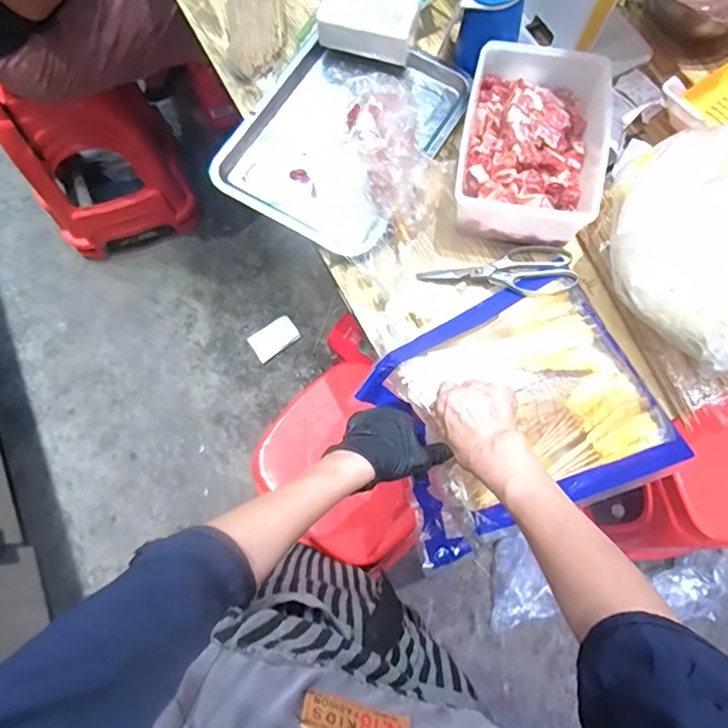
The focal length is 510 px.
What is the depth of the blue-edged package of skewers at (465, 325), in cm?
61.0
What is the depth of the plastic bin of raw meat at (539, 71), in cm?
67.3
